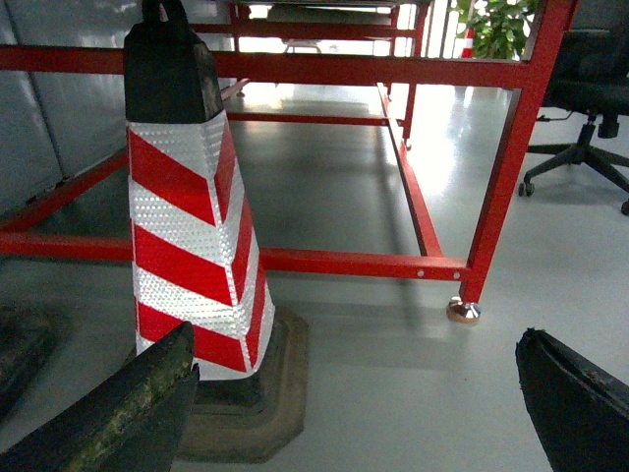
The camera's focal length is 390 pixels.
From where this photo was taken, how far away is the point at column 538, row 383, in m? 0.092 m.
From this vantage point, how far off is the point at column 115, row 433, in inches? 2.6 in.
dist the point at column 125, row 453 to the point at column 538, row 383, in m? 0.088 m.
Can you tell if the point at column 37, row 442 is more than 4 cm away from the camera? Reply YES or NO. YES.
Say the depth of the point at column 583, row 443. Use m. 0.077 m.
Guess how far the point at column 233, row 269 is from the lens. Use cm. 56.9 cm.
